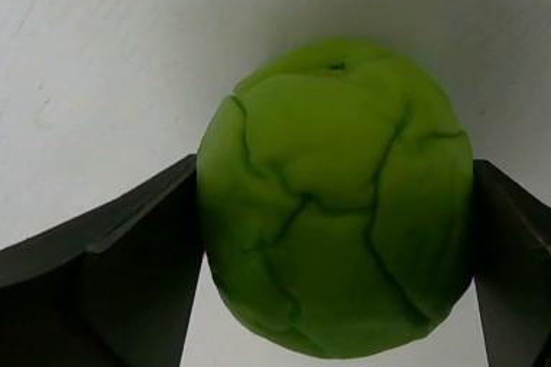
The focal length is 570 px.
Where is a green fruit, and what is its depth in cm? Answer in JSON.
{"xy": [334, 158], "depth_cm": 11.2}
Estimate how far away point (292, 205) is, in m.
0.112
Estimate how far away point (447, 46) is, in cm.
15.7
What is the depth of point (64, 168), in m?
0.193
